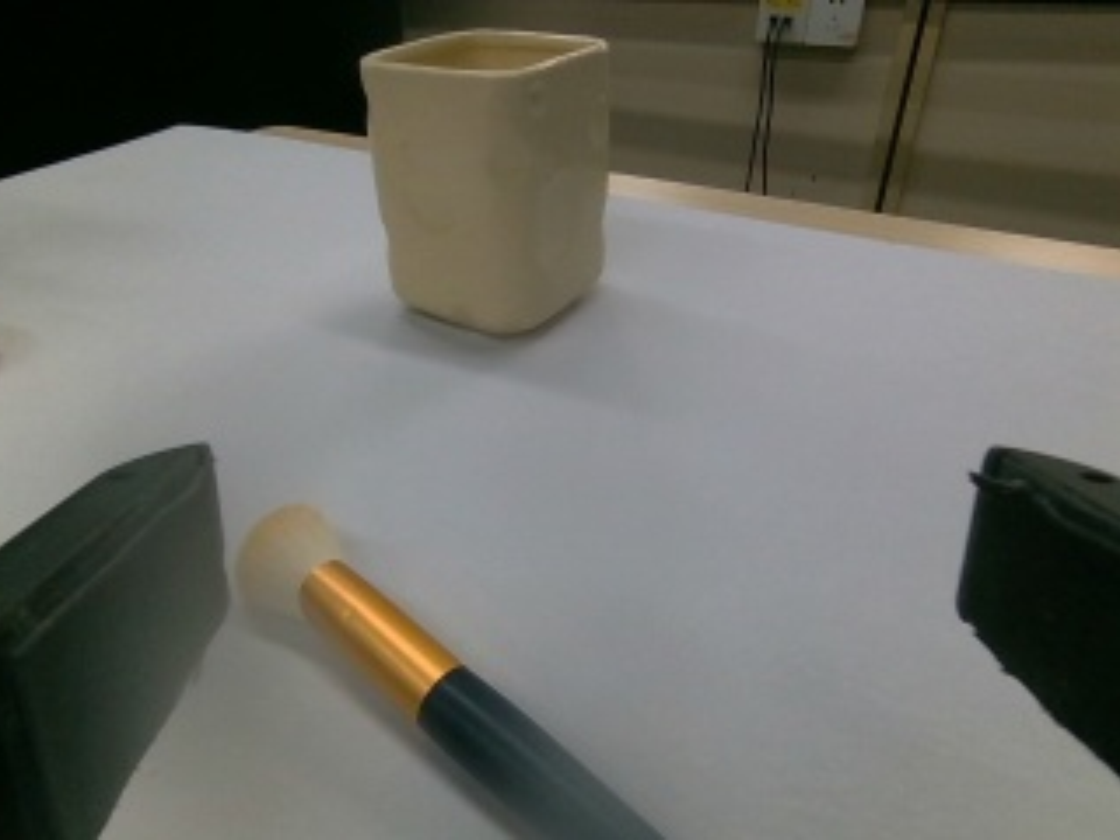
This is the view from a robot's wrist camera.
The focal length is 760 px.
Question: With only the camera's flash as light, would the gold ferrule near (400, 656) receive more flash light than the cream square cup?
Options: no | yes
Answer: yes

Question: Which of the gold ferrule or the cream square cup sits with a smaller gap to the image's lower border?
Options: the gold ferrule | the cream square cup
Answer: the gold ferrule

